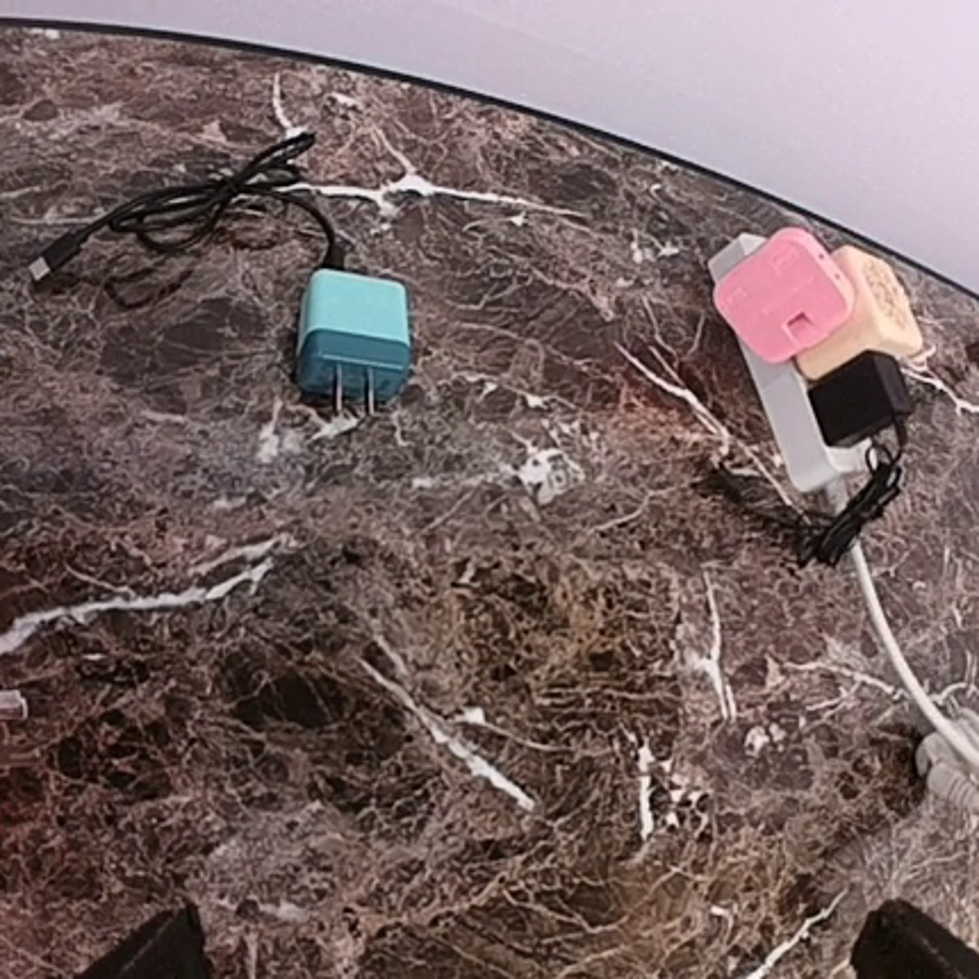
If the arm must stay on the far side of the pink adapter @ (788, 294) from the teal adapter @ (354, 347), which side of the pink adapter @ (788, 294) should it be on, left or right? right
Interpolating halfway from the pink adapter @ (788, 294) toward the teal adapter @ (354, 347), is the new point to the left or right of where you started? left
